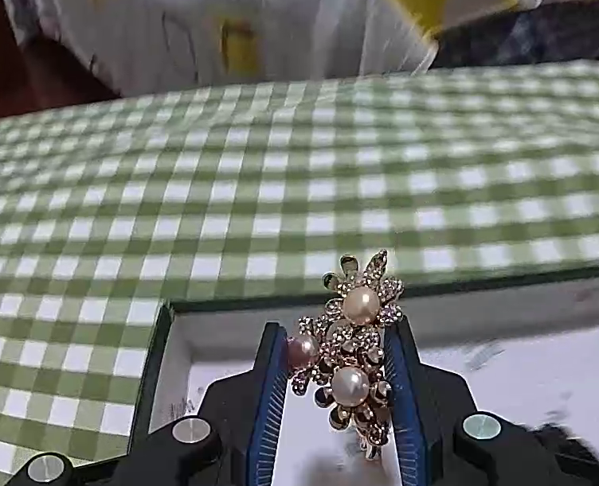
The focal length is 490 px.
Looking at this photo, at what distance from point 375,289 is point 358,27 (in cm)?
35.6

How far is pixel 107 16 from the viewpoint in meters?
0.919

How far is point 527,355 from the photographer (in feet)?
0.613

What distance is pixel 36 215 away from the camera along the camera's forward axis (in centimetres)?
29.1

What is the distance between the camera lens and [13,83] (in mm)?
1687

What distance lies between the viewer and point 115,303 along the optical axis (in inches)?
9.27

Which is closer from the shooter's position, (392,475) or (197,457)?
(197,457)

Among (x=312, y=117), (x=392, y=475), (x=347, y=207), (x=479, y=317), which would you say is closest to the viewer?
(x=392, y=475)

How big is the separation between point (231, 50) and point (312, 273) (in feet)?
1.514

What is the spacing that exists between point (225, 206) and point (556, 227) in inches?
7.24

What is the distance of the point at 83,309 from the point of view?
234 millimetres

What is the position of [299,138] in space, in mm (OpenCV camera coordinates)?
(-1, -70, 321)

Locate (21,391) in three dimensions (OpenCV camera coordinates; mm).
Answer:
(-136, 73, 202)

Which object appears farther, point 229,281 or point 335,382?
point 229,281

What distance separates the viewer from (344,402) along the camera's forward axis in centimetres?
11.6

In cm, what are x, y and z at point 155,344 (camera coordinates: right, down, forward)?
(-5.5, 3.9, 17.8)

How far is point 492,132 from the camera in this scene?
0.302m

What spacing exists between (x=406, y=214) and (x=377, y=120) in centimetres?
10.7

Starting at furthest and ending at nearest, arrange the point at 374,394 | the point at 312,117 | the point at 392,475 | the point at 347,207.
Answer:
1. the point at 312,117
2. the point at 347,207
3. the point at 392,475
4. the point at 374,394

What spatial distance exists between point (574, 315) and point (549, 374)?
30mm

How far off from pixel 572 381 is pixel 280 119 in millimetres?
253

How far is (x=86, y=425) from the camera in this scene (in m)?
0.189

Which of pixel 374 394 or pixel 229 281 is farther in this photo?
pixel 229 281
